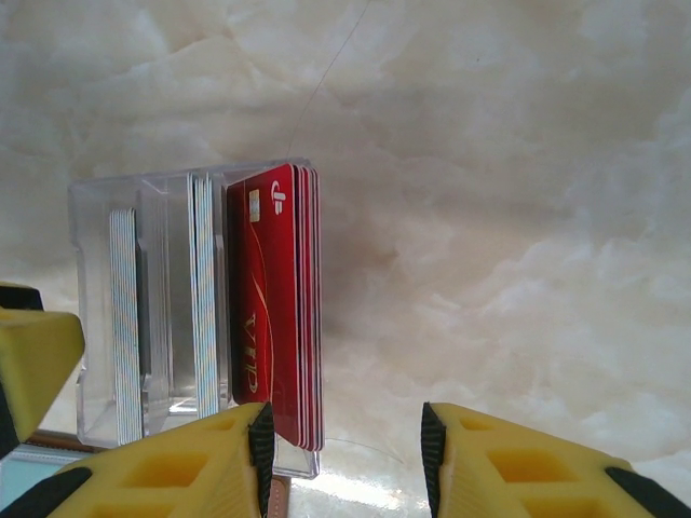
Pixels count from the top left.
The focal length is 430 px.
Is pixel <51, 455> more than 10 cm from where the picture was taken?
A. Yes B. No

A

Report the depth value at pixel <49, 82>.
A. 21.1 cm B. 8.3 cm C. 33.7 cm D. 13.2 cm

A

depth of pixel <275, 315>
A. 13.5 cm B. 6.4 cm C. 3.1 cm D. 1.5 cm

A

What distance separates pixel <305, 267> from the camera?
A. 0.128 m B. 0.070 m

A

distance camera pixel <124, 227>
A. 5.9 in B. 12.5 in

A

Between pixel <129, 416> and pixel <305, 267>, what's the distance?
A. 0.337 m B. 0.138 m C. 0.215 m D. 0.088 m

D

